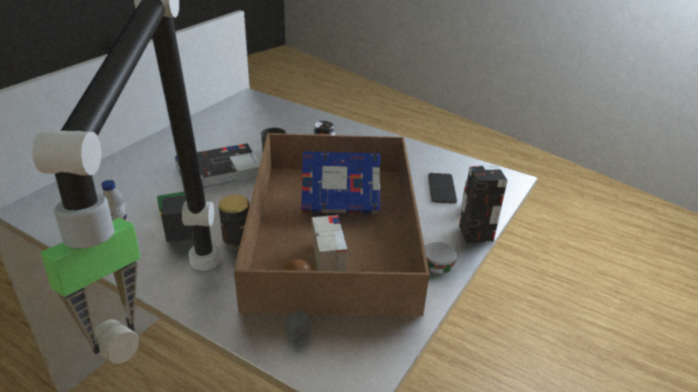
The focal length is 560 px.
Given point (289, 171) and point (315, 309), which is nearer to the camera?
point (315, 309)

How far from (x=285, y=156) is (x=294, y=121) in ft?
1.08

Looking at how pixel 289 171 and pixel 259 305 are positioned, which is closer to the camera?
pixel 259 305

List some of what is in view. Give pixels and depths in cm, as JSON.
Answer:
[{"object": "can", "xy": [440, 257], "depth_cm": 132.4}, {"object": "box", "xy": [482, 203], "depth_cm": 136.1}, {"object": "phone", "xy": [442, 188], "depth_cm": 162.3}, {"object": "book", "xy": [227, 165], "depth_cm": 164.8}]

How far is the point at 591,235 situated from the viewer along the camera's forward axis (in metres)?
2.72

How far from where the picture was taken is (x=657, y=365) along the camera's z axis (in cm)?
207.3

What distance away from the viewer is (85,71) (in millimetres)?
1573

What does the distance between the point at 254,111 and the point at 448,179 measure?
777 mm

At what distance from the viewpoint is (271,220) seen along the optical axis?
147.8cm

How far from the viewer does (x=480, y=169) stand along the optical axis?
136.7 centimetres

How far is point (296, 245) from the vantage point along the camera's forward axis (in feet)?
4.58

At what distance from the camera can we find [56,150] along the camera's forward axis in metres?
0.66

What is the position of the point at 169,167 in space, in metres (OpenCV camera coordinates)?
(-0.541, -0.086, 1.686)

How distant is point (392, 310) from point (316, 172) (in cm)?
44.8

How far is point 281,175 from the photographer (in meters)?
1.66

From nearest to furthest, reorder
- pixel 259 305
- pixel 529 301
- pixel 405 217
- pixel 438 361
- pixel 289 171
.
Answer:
pixel 259 305 → pixel 405 217 → pixel 289 171 → pixel 438 361 → pixel 529 301

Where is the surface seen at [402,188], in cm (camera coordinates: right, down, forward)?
(15.3, -2.2, 159.8)

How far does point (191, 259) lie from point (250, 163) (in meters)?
0.44
